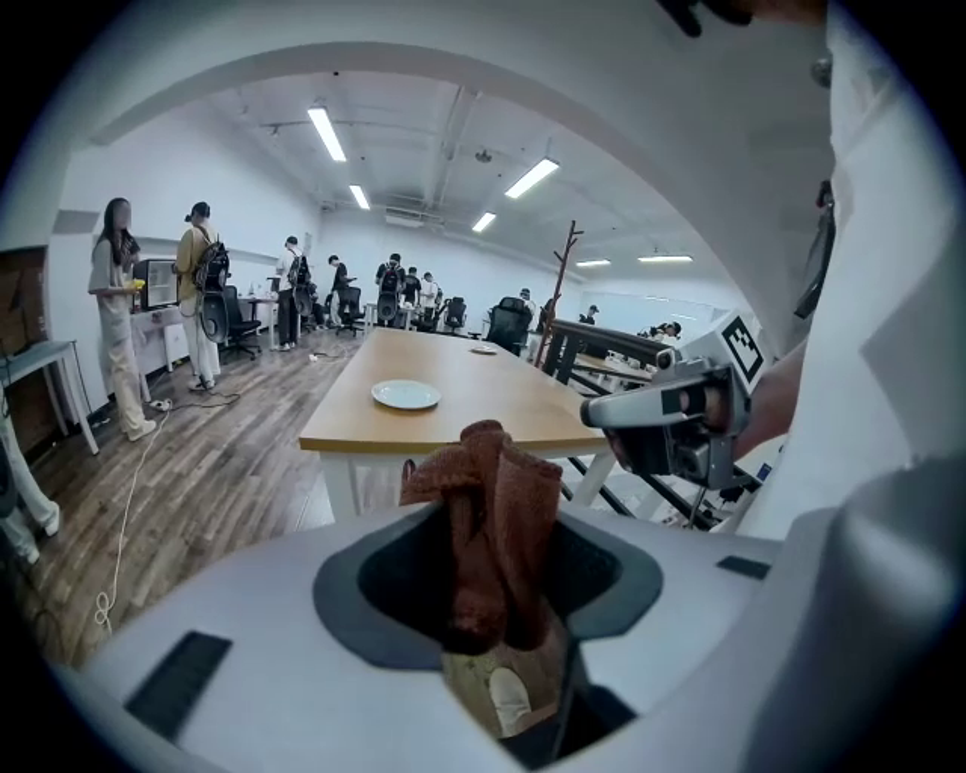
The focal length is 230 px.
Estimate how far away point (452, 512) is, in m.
0.09
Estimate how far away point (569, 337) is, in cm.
98.9
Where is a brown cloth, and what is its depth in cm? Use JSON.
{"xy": [494, 580], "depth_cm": 7.6}
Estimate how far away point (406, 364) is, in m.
0.70
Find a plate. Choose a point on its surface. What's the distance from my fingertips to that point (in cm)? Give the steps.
Where the fingertips would meet: at (499, 492), depth ≈ 11.0 cm
Plate: at (408, 396), depth ≈ 48.6 cm
Ahead = object depth − fingertip depth = 48.6 − 11.0 = 37.6 cm
Right of the fingertips ≈ -17.5 cm
Down from the fingertips ≈ -3.4 cm
Straight-line distance = √(ahead² + right² + down²) = √(37.6² + (-17.5)² + (-3.4)²) = 41.6 cm
